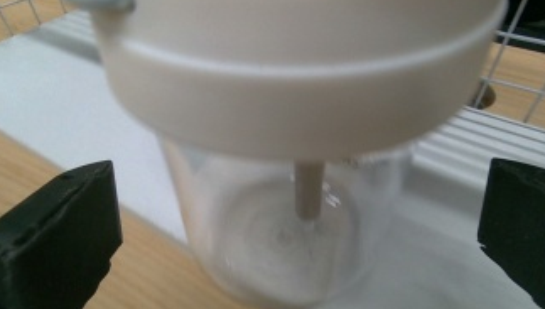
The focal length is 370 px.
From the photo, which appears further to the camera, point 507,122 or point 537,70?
point 537,70

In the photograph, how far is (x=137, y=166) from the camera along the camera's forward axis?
18.2 cm

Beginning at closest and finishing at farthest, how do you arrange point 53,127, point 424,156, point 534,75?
point 424,156 → point 53,127 → point 534,75

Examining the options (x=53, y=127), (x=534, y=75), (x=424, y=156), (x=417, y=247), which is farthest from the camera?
(x=534, y=75)

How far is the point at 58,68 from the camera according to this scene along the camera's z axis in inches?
9.84

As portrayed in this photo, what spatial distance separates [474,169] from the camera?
17.9 cm

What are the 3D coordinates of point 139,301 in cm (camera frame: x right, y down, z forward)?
(-5.4, 6.0, 14.9)

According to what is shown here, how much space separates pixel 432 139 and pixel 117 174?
0.162 meters

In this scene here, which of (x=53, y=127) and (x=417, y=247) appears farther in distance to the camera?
(x=53, y=127)

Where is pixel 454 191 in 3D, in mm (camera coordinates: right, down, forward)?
(83, 17, 169)

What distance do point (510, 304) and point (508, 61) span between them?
0.215 meters

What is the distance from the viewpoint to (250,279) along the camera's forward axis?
14.1cm

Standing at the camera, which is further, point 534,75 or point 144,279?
point 534,75

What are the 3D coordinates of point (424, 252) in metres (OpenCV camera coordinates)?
(0.060, 0.039, 0.148)

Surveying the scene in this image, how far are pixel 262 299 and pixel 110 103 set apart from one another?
5.89 inches

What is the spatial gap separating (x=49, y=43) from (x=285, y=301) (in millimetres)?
267

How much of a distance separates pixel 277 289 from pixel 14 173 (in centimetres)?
16.2

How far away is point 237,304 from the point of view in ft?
0.487

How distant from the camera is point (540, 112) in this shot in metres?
0.234

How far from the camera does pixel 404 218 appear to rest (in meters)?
0.159

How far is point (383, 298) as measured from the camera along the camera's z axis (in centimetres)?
13.5

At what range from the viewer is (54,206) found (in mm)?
66

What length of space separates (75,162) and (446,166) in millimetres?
185
